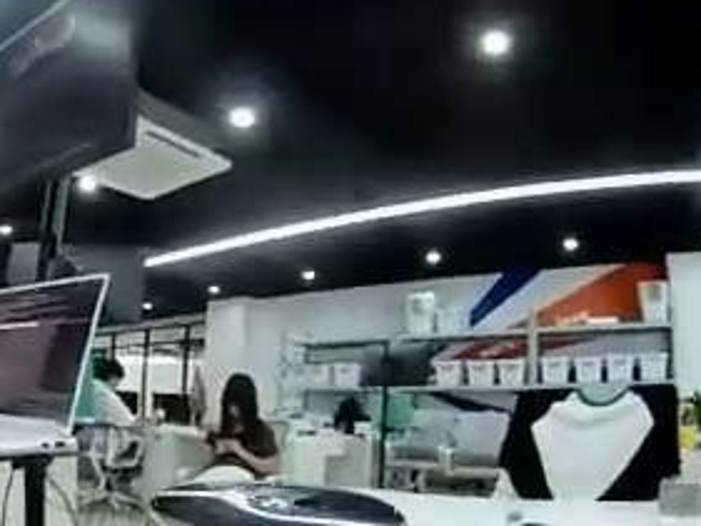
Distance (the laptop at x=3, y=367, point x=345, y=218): 3.74 m
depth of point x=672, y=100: 3.02 m
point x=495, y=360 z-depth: 5.03 m
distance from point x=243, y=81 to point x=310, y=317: 3.17 m
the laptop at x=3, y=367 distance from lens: 0.67 m
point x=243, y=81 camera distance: 3.08 m
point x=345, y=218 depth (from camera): 4.35 m
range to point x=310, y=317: 5.72 m
